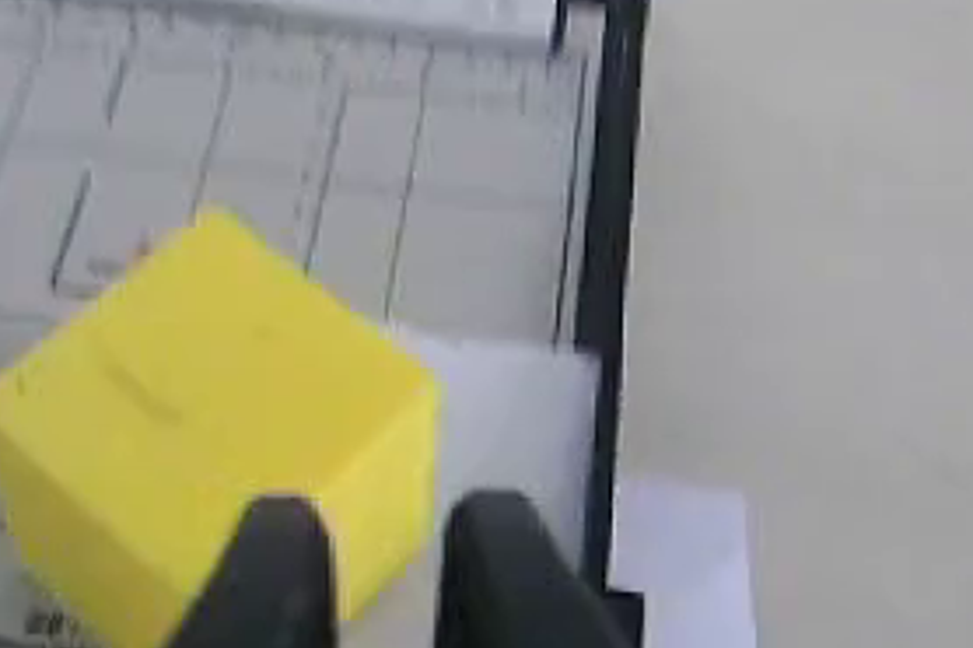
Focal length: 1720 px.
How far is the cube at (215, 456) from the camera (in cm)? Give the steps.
Physical size ≈ 8.1 cm
Opposite edges: (68, 603), (356, 316)
Size in the image = sqrt((356 - 68)^2 + (603 - 316)^2) = 407 px
Distance from the camera = focal length * physical size / size in the image = 1720 * 8.1 / 407 = 34.2 cm
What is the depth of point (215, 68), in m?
0.445
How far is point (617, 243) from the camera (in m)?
0.405
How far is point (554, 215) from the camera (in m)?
0.415
